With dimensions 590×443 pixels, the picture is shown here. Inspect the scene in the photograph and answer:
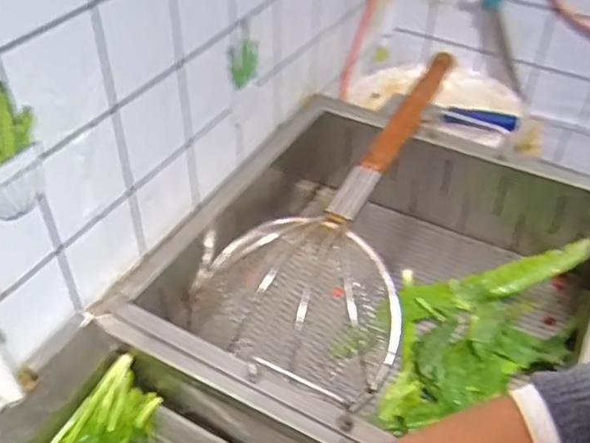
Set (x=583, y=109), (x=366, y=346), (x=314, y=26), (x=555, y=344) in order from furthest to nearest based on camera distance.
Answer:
(x=583, y=109) > (x=314, y=26) > (x=555, y=344) > (x=366, y=346)

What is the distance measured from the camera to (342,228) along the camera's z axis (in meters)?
0.756

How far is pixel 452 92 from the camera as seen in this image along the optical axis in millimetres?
1108

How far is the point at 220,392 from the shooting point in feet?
1.962

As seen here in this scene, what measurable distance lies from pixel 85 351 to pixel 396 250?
513mm

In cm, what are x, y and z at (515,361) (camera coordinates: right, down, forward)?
(27.3, 17.2, 77.0)

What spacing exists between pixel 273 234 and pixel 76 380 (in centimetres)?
27.1

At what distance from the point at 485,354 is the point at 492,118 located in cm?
38.3

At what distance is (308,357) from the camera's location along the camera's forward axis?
67.6cm

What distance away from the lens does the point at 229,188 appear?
815 millimetres

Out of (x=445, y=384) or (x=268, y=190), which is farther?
(x=268, y=190)

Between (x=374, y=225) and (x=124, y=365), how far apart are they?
1.560 feet

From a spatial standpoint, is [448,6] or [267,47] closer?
[267,47]

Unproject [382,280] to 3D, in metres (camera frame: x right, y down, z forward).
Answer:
(0.101, 0.068, 0.723)

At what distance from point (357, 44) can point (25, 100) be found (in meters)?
0.701

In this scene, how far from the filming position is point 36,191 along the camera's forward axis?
0.537m

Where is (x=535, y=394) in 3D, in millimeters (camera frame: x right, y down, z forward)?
(136, 98, 352)

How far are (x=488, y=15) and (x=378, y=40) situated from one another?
0.202 metres

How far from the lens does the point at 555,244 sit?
0.869 metres

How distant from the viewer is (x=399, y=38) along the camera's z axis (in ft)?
3.730

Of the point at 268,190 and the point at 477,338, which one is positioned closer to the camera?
the point at 477,338

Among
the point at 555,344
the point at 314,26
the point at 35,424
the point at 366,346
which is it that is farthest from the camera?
the point at 314,26

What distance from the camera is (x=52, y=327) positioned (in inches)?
23.91
